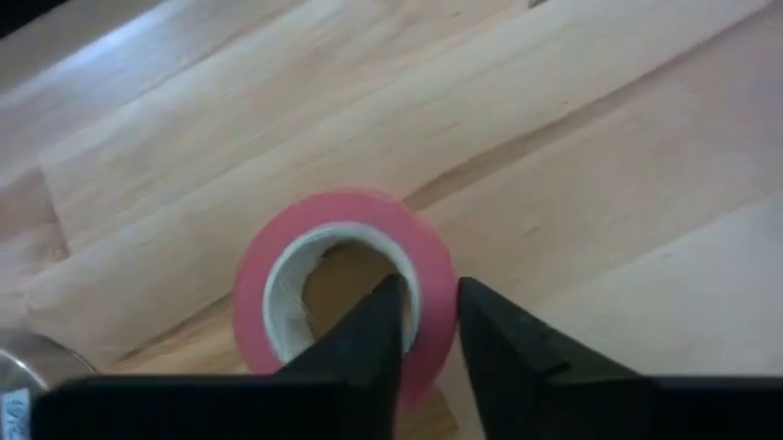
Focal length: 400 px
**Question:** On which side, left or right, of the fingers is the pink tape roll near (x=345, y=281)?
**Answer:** Left

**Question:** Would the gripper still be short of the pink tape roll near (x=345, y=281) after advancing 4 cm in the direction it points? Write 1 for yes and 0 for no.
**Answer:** 0

